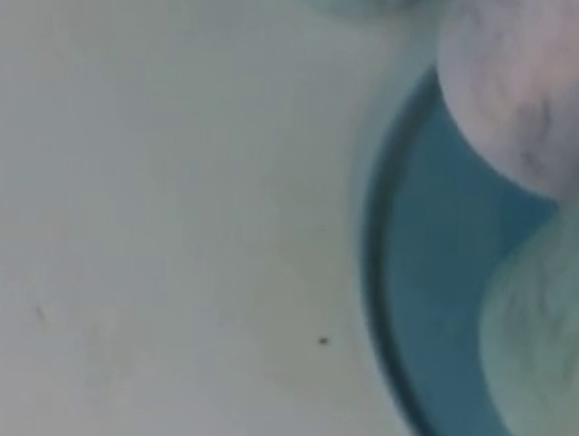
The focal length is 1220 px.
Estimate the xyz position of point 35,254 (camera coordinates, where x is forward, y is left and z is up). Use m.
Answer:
(0.349, 0.071, -0.010)

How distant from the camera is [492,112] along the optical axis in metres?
0.291

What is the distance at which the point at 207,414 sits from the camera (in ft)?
1.112

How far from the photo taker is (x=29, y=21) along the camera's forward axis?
1.223 feet

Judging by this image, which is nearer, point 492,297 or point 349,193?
point 492,297

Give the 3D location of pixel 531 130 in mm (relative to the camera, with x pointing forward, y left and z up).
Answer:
(282, -56, 20)

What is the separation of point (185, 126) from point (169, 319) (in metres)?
0.059

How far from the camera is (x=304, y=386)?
0.344 metres

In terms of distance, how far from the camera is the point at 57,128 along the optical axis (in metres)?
0.362

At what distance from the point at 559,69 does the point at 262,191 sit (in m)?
0.124

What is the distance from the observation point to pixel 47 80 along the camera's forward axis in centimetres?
36.7

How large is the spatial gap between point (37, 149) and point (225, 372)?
0.278ft

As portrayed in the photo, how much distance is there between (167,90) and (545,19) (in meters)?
0.145

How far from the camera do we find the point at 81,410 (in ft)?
1.102

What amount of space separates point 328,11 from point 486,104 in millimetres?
103

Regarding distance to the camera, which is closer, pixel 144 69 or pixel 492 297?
pixel 492 297

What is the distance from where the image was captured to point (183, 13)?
1.243ft

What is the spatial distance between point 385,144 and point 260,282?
0.057 meters

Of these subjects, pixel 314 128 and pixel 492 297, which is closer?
pixel 492 297

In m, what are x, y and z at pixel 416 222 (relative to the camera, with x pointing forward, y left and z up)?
(0.360, -0.037, -0.001)

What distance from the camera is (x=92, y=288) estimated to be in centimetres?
34.7
